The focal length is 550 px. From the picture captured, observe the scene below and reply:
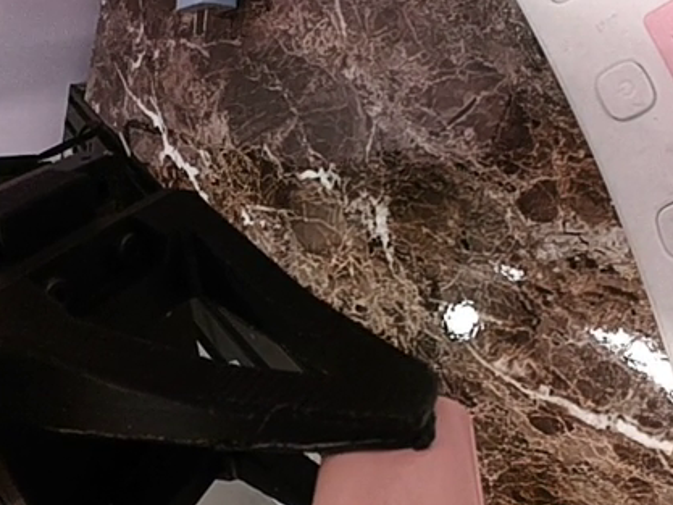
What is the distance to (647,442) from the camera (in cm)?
16.7

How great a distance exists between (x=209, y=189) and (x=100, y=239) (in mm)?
260

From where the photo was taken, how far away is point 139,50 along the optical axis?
428mm

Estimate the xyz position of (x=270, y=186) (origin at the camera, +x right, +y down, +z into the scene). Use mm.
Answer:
(-37, -37, 309)

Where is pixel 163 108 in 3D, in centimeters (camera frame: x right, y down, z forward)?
(-13.1, -10.9, 39.8)

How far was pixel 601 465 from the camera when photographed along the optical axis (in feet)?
0.593

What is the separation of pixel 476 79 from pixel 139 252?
0.150m

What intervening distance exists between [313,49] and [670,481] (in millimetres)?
253

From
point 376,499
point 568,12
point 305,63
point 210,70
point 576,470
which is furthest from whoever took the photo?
point 210,70

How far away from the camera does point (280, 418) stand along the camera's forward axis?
3.13 inches

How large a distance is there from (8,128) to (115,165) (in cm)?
54.1

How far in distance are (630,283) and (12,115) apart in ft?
2.024

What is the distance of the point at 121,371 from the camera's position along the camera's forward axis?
0.079m

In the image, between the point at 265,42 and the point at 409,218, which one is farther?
the point at 265,42

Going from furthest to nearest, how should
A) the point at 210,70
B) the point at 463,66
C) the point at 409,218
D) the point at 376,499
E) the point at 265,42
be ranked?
the point at 210,70 > the point at 265,42 > the point at 409,218 > the point at 463,66 > the point at 376,499

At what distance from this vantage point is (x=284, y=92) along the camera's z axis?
0.292 meters

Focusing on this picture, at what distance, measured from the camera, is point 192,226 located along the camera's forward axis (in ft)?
0.374

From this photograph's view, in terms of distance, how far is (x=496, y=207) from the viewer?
20.6 centimetres

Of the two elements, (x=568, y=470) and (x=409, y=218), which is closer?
(x=568, y=470)

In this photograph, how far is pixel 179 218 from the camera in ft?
0.376

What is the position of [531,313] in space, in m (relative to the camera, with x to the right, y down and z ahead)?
(0.074, 0.023, 0.199)

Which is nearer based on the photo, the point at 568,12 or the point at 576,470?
the point at 568,12

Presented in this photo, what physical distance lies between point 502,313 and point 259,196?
16.5 centimetres
